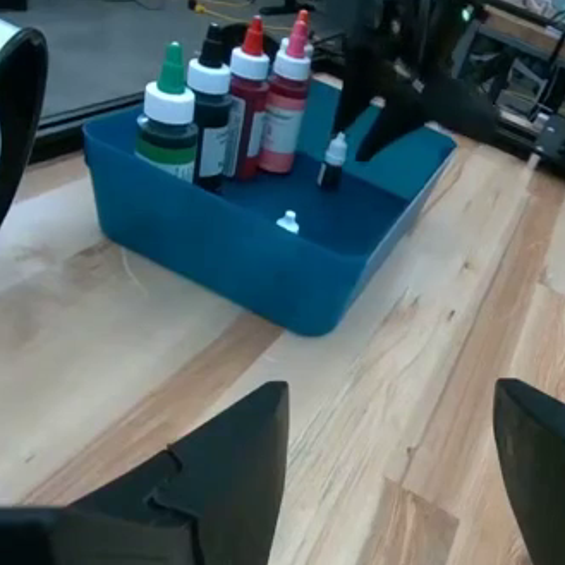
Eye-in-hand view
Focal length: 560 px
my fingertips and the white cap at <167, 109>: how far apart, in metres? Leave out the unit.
0.265
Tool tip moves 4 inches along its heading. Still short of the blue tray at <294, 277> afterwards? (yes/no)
yes
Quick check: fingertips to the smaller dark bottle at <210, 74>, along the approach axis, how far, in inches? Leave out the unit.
11.6
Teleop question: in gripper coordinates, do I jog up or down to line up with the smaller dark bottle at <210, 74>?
up
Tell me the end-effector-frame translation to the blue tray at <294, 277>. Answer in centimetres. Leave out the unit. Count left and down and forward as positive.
3.9, 3.2, 19.8
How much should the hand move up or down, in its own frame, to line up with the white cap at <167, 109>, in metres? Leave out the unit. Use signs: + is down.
-0.056
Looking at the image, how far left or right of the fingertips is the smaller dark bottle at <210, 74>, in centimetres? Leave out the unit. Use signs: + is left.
9.9
